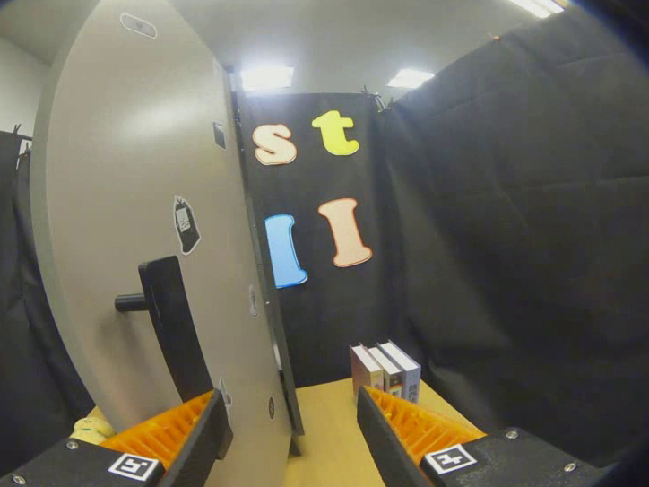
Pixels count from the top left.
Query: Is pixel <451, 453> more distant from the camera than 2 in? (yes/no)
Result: Yes
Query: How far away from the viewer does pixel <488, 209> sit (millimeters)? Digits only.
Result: 820
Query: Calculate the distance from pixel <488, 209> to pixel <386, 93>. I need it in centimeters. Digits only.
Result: 105.5
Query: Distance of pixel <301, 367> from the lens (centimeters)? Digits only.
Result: 107.8
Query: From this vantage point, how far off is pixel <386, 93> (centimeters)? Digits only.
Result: 144.0
